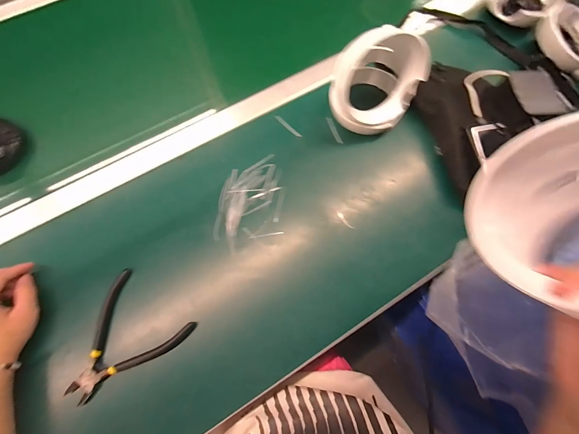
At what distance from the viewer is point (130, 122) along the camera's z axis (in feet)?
3.025

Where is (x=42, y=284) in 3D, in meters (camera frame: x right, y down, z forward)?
(-0.320, 0.088, 0.348)

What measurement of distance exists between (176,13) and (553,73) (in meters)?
0.838

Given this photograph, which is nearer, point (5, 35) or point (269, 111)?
point (269, 111)

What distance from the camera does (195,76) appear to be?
0.873 meters

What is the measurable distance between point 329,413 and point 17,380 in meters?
0.380

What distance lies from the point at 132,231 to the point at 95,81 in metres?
0.650

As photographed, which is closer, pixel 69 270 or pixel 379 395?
pixel 69 270

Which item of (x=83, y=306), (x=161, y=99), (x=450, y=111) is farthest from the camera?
(x=161, y=99)

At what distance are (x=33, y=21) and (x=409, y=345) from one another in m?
1.183

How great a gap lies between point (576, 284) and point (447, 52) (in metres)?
0.554

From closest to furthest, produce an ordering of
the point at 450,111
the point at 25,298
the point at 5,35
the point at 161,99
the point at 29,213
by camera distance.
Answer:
the point at 25,298 → the point at 450,111 → the point at 29,213 → the point at 5,35 → the point at 161,99

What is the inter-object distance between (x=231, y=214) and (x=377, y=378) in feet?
2.900

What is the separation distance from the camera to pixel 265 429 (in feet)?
1.266

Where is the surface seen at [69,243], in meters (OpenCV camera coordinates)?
(-0.306, 0.037, 0.374)

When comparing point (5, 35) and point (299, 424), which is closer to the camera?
point (299, 424)

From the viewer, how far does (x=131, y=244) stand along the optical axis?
0.402m

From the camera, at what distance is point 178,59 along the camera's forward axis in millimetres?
810

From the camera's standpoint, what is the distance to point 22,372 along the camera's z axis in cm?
31.2

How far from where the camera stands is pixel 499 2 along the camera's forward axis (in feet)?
1.610

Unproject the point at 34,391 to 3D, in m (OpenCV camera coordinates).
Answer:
(-0.300, 0.204, 0.316)

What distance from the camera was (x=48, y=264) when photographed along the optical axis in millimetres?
366

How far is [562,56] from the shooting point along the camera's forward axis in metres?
0.448
